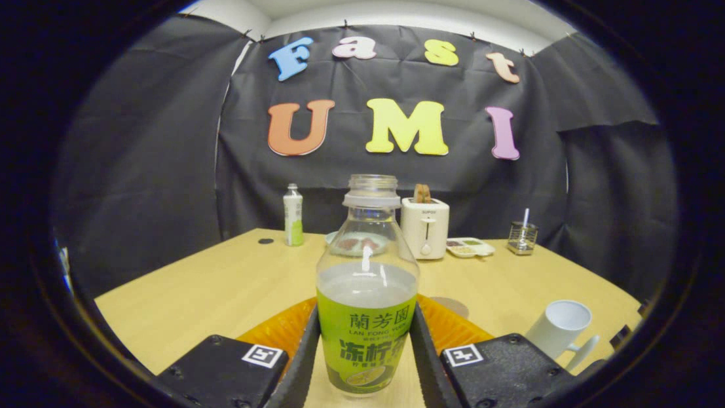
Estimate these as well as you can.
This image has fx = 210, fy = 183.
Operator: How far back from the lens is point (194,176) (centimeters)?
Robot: 69 centimeters.
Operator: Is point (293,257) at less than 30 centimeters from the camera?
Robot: No.
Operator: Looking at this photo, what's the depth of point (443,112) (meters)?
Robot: 0.80 meters.
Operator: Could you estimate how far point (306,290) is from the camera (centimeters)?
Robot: 36 centimeters.
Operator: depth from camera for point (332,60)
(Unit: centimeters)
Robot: 82 centimeters.
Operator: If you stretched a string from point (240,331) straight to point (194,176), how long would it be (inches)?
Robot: 32 inches.
